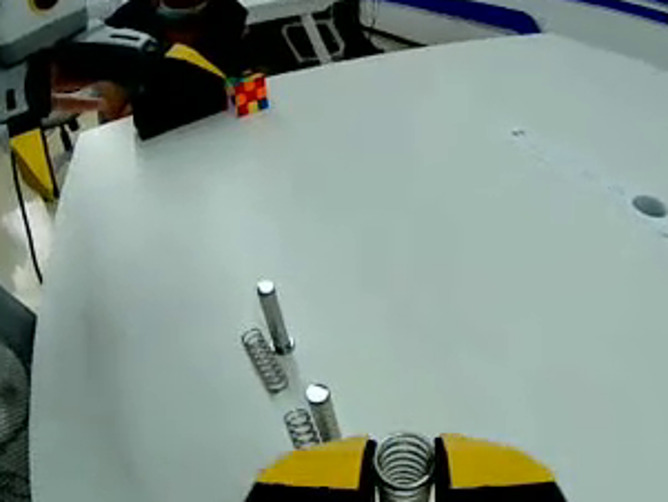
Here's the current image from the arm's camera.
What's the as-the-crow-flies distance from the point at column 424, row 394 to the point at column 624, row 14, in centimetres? Close to 244.4 cm.
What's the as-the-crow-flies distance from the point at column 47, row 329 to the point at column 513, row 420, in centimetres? Close to 38.3 cm.
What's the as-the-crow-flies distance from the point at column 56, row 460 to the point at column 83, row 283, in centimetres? Close to 19.7 cm.
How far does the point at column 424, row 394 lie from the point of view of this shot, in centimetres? Around 28.1 cm.
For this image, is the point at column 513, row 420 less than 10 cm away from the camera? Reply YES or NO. NO
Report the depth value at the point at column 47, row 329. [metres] It's about 0.364 m away.
